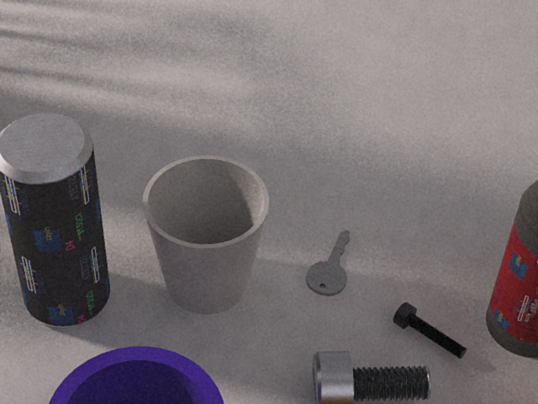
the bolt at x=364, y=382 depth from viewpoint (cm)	60.9
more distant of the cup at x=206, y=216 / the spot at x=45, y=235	cup at x=206, y=216
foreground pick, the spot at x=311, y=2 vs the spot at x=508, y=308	spot at x=508, y=308
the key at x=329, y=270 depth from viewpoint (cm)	69.1
